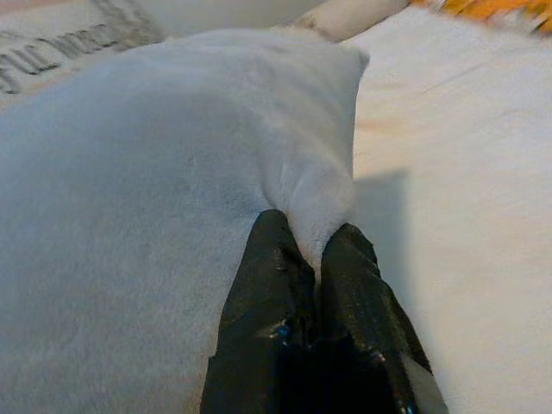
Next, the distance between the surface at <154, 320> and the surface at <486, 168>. About 37 cm.
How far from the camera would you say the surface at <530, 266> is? About 26 cm.
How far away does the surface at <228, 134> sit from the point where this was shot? About 12 cm.
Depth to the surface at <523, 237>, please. About 28 cm.
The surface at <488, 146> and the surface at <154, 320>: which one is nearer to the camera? The surface at <154, 320>.
